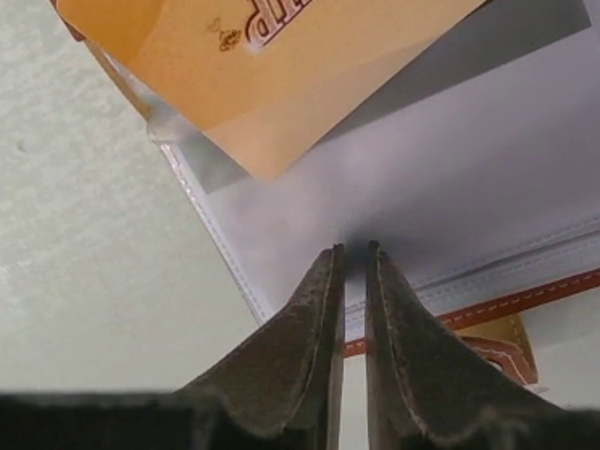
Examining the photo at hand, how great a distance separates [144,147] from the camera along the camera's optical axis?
0.169 m

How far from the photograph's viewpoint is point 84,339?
0.200 meters

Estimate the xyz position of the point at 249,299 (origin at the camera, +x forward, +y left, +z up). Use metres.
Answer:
(0.164, 0.011, -0.017)

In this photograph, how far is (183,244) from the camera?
7.10 inches

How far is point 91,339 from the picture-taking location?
20.0 cm

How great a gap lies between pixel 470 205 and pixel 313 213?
0.107 feet

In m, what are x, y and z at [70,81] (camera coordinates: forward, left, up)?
(0.165, 0.053, 0.034)

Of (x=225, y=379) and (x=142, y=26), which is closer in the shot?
(x=225, y=379)

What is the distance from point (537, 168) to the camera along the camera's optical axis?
133mm

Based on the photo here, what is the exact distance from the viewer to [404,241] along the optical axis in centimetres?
14.4

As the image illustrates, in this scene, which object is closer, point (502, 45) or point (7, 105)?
point (502, 45)

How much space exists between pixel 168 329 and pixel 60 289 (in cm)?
3.1

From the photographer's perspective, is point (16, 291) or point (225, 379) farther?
point (16, 291)

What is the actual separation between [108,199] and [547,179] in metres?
0.106

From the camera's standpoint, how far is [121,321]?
19.5 centimetres

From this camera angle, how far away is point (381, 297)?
0.365 feet

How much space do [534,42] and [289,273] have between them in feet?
0.232

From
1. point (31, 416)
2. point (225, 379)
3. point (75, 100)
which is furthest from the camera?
point (75, 100)

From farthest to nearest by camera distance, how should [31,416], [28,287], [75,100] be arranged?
[28,287] → [75,100] → [31,416]

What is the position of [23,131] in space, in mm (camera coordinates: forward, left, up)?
(173, 66, 23)

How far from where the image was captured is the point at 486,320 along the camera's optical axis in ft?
0.522

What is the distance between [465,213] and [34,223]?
11.1cm
